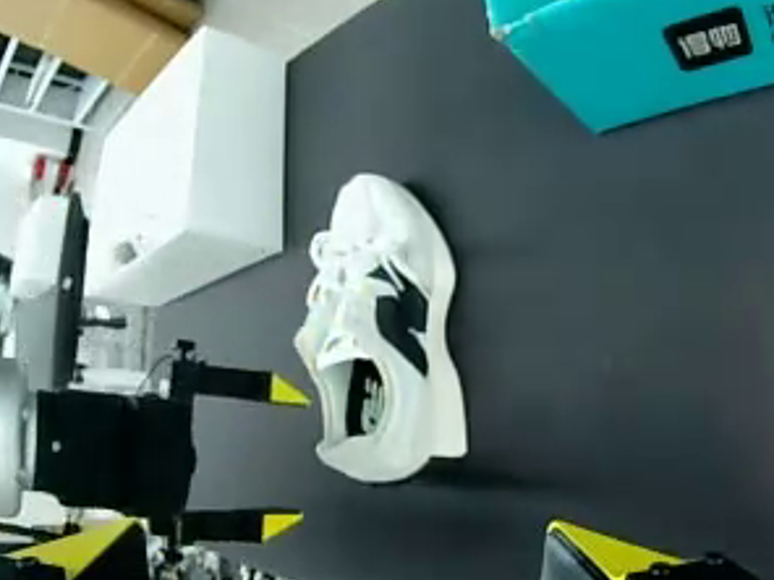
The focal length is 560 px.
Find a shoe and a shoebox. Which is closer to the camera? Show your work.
Shoe: pixel (385, 343), depth: about 43.6 cm
Shoebox: pixel (738, 6), depth: about 22.1 cm
Comparison: 22.1 < 43.6
Closer: shoebox
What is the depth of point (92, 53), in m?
3.118
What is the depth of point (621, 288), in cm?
37.8
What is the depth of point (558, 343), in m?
0.413
